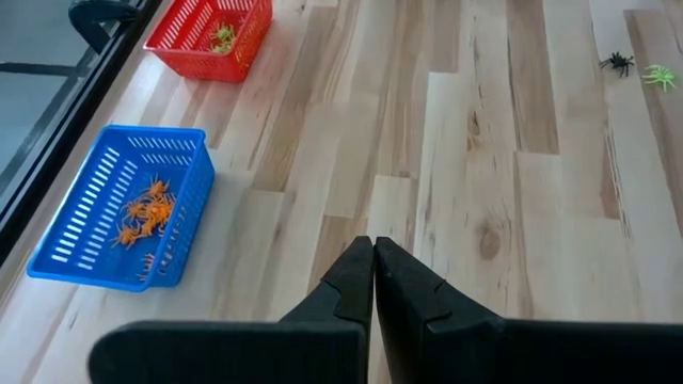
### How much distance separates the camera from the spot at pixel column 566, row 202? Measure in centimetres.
31.5cm.

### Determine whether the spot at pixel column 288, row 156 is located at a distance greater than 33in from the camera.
No

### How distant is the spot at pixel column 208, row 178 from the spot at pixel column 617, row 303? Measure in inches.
15.0in

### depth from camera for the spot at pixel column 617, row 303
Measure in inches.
The camera is 10.8in from the spot at pixel column 617, row 303.

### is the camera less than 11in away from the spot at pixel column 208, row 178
No

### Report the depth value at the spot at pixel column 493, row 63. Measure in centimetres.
39.8cm from the camera.

